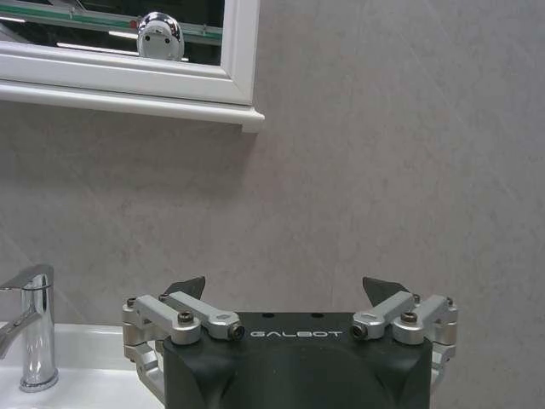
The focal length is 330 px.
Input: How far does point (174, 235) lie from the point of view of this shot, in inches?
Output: 22 inches
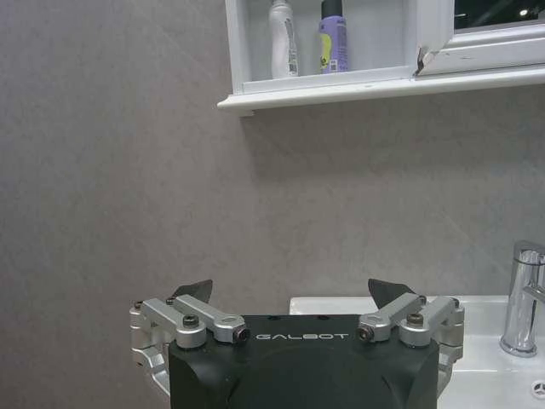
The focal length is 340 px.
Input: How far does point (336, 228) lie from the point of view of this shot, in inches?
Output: 24 inches
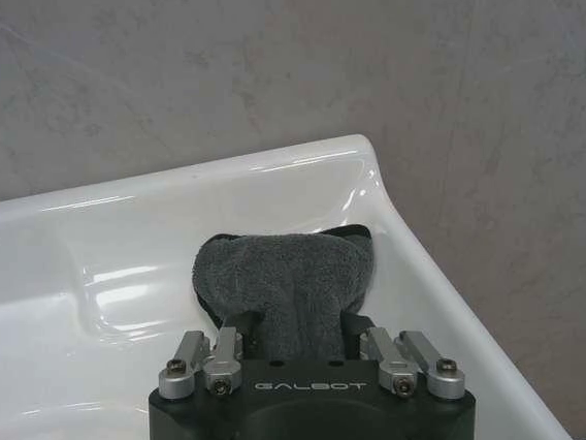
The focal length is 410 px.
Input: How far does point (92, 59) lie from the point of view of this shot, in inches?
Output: 9 inches
